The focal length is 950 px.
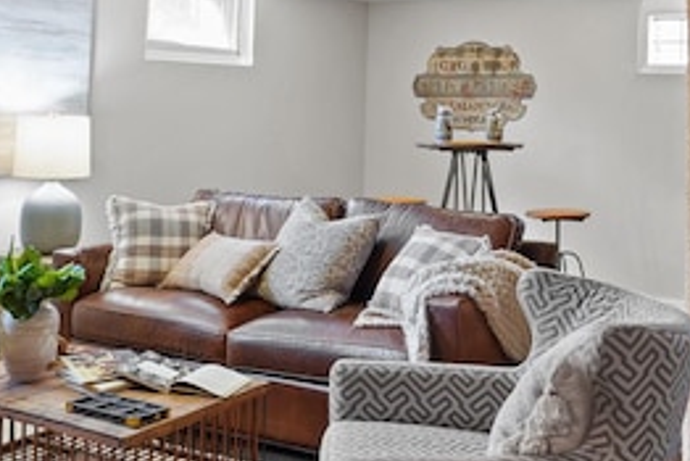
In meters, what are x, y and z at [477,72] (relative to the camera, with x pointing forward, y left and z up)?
(7.20, -1.02, 1.22)

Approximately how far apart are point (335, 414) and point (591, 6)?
4.79m

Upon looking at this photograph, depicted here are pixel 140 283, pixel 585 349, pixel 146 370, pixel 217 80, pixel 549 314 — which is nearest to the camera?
pixel 585 349

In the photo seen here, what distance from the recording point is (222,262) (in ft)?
14.8

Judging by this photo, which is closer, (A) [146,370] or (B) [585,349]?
(B) [585,349]

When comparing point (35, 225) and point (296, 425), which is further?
point (35, 225)

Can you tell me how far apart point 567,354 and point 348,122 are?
18.5ft

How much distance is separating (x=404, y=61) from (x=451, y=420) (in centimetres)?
520

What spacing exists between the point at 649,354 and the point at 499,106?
5.24m

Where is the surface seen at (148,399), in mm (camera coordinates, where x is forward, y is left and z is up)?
(3216, 598, -516)

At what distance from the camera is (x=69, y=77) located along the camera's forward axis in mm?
5470

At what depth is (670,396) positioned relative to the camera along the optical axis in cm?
213

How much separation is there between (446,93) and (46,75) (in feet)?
10.3

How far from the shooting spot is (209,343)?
13.6ft

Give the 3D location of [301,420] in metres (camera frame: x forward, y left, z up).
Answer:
(3.85, 0.15, -0.72)

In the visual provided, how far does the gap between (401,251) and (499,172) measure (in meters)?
3.17

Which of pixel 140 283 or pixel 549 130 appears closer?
pixel 140 283

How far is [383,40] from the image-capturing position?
764 centimetres

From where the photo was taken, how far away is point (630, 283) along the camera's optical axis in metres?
6.71

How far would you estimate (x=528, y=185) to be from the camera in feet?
23.2

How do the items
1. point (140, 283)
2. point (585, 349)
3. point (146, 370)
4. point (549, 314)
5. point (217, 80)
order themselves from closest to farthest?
point (585, 349)
point (549, 314)
point (146, 370)
point (140, 283)
point (217, 80)

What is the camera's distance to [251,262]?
445 cm

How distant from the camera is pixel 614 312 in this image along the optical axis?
2.44m
